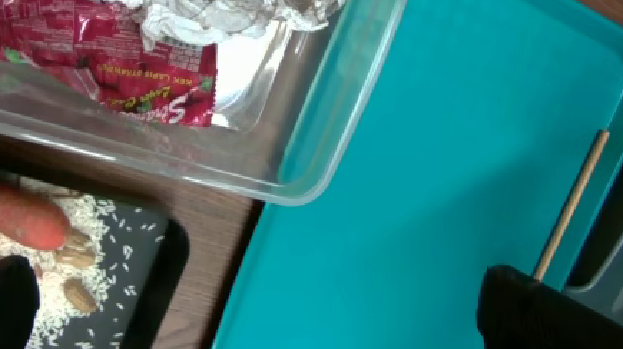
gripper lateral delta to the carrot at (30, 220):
Left: 13 cm.
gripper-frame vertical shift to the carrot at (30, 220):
Down: 10 cm.
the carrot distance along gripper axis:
14 cm.
